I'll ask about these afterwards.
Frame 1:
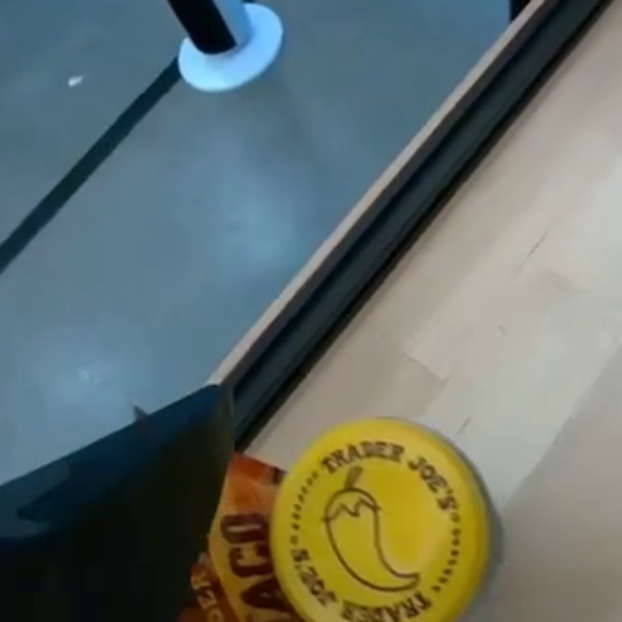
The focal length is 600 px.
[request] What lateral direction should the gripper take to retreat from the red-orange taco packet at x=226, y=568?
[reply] Right.
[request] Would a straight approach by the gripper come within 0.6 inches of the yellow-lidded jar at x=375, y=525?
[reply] Nope.
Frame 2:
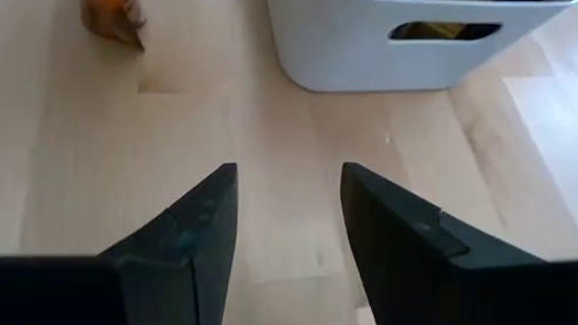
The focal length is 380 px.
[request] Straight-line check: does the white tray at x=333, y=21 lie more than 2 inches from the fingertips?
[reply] Yep.
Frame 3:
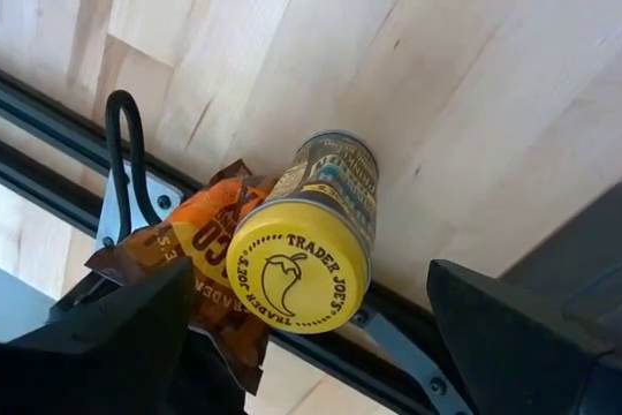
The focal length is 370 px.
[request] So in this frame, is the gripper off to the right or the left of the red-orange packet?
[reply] Right.
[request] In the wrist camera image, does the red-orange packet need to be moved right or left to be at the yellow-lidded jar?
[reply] Right.
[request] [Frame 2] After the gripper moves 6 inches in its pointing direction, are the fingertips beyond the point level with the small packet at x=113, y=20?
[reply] Yep.
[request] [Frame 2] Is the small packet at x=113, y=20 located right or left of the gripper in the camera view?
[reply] Left.
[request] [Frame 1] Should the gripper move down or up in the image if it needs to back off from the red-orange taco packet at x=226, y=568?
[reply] Up.
